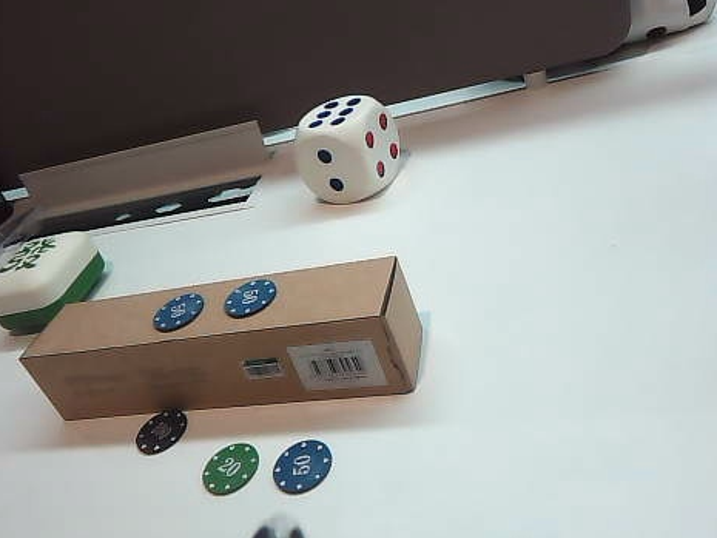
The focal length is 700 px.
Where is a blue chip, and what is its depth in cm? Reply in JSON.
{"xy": [302, 464], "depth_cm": 44.0}
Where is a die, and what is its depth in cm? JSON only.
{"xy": [350, 148], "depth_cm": 66.4}
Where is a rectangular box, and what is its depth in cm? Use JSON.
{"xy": [215, 342], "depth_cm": 47.6}
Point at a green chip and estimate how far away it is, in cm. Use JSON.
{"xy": [230, 469], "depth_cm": 45.9}
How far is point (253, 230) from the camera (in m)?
0.727
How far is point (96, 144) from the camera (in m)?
0.944
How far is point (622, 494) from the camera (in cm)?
35.7
